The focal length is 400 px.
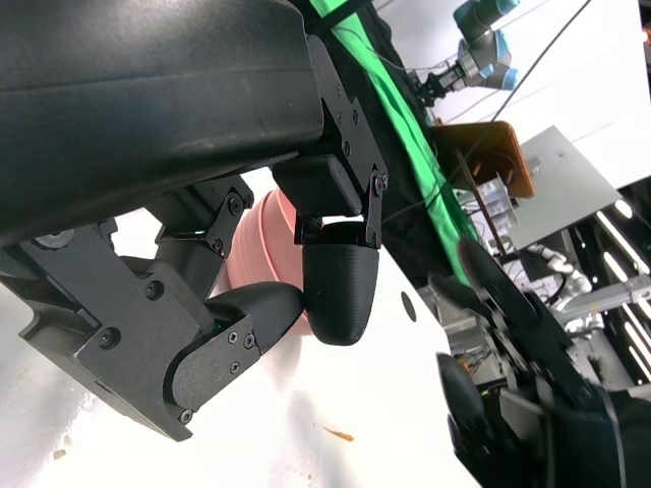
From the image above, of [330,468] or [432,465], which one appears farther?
[432,465]

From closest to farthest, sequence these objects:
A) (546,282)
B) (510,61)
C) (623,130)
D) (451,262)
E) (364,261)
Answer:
(364,261) < (451,262) < (510,61) < (623,130) < (546,282)

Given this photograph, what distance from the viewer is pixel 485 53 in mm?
1255

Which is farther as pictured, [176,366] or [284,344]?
[284,344]

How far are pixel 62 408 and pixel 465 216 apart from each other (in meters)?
1.200

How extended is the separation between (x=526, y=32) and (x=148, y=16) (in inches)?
91.43

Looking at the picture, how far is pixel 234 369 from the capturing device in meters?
0.109

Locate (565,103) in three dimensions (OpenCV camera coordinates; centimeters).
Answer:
(125.6, -75.7, 214.6)

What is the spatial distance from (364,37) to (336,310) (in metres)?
0.732

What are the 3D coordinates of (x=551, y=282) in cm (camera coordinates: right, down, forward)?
(155.5, 27.0, 282.6)

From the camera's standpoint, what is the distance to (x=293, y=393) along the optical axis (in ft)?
1.062

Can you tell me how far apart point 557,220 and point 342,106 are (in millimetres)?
1448

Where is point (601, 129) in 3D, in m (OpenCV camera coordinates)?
(1.508, -0.638, 2.226)

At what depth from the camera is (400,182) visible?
94.3cm

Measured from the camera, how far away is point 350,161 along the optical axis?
128mm

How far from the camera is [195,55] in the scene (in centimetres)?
6.7

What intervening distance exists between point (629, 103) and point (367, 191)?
2653 mm

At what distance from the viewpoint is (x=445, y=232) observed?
103.9 centimetres

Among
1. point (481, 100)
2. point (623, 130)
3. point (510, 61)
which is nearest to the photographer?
point (510, 61)

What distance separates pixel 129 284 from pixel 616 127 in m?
2.764

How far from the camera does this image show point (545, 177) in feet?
4.915

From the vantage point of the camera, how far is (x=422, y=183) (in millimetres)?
961

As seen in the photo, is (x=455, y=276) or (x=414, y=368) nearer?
(x=414, y=368)
